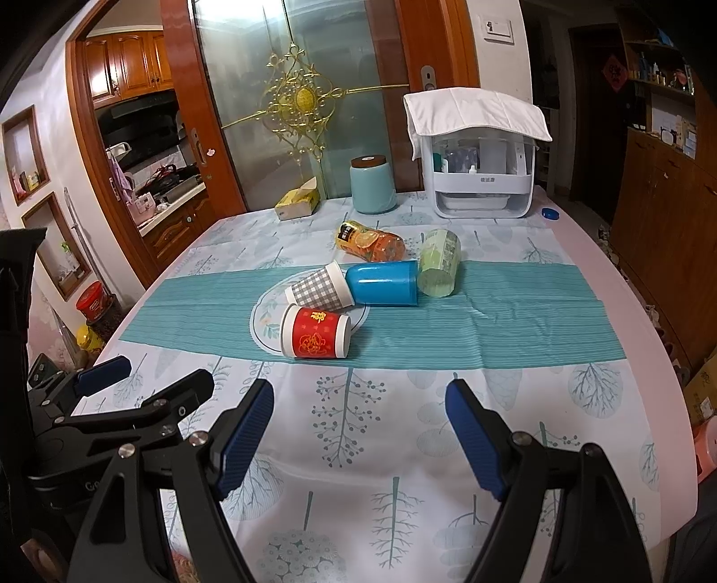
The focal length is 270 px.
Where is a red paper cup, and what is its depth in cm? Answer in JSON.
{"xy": [312, 332], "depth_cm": 31.8}
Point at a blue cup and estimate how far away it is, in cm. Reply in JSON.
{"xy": [374, 284], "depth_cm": 37.5}
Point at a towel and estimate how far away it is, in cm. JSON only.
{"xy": [439, 112], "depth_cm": 41.6}
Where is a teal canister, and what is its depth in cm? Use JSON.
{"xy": [372, 179], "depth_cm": 59.5}
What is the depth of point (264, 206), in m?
0.873
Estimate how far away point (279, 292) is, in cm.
47.8
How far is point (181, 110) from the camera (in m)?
0.607
